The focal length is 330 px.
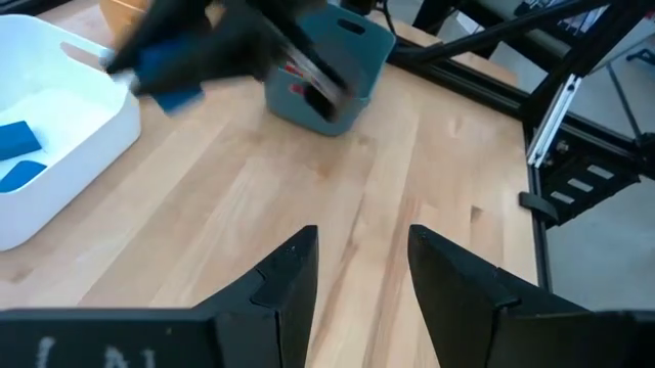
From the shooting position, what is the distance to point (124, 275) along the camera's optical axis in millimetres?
279

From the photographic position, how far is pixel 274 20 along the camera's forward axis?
18.2cm

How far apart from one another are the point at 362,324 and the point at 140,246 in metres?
0.214

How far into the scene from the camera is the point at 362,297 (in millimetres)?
323

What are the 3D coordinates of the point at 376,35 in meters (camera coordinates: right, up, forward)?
(0.070, 0.232, 0.503)

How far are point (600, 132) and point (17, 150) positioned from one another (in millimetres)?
833

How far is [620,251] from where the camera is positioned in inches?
66.00

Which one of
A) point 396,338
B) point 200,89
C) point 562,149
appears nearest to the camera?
point 200,89

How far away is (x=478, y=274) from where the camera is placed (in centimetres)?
7.1

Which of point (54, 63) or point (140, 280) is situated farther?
point (54, 63)

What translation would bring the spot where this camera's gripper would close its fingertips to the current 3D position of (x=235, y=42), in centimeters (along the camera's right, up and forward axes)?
(-5.9, 9.5, 6.3)

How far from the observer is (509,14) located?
717mm

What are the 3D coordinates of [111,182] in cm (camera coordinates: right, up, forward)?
(-21.6, 0.5, 32.5)

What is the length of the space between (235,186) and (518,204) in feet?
1.254

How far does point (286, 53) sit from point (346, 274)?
224mm

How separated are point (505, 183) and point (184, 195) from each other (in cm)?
43.0

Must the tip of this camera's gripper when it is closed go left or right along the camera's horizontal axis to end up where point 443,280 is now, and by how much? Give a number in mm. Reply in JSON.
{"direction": "right", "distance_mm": 17}

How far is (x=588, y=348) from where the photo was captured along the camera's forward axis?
1.59 inches

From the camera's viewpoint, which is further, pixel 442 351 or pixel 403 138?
pixel 403 138

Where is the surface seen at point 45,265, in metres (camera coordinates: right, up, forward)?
(-0.232, -0.064, 0.267)

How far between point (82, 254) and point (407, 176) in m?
0.359

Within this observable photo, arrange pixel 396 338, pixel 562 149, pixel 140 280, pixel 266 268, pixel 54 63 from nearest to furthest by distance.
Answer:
1. pixel 266 268
2. pixel 140 280
3. pixel 396 338
4. pixel 54 63
5. pixel 562 149

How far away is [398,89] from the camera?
553mm

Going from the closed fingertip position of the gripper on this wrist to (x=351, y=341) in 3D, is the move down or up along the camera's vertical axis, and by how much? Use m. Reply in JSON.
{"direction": "down", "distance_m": 0.119}

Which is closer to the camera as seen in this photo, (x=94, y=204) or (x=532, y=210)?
(x=94, y=204)

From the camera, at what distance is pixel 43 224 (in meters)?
0.279

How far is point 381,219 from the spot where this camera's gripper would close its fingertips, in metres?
0.281
